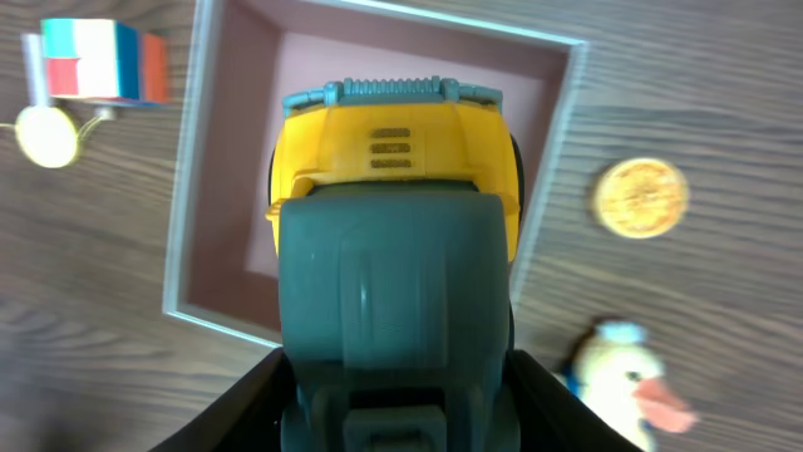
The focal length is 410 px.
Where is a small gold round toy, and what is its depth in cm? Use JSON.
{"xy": [643, 190], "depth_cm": 25.4}
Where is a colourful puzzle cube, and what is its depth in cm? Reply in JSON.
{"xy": [104, 58], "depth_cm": 26.8}
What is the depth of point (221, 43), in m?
0.230
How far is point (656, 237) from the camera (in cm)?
27.9
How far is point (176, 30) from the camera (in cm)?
30.9
